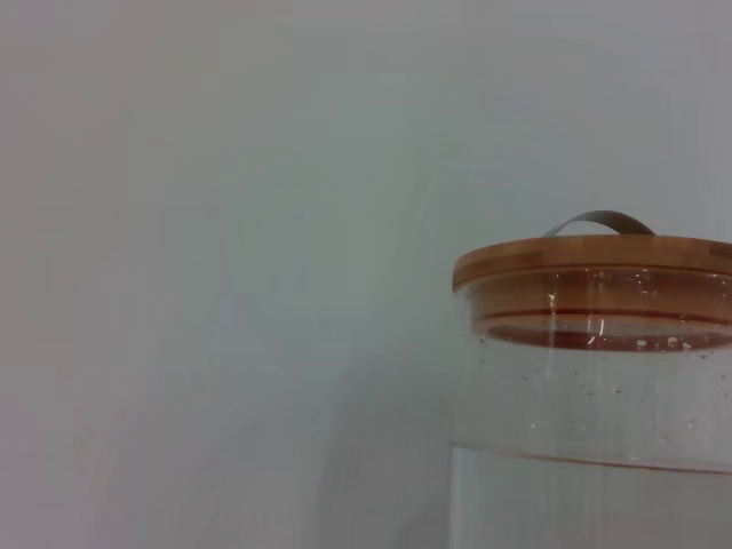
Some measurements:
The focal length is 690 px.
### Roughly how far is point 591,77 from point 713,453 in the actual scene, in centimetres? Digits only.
25.9

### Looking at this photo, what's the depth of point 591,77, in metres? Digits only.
0.442

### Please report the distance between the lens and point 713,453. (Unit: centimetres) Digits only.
27.0

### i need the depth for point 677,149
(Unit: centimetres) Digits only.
43.7

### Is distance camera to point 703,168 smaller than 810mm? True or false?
True

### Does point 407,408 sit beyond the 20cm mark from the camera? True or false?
True

